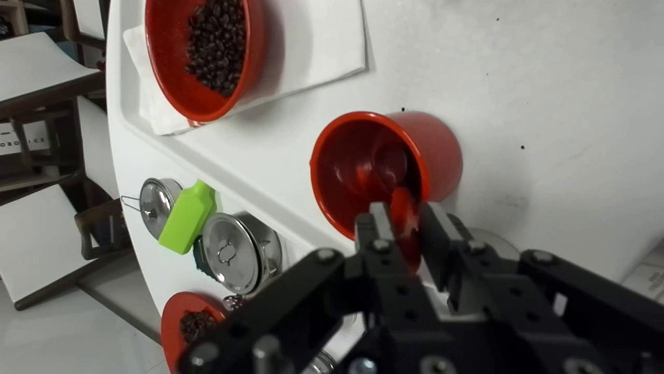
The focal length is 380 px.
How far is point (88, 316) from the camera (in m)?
1.290
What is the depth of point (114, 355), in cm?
120.2
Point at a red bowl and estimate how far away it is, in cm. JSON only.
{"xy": [197, 102], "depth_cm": 40.0}
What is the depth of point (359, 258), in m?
0.130
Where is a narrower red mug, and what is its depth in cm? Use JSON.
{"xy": [349, 142], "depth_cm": 27.4}
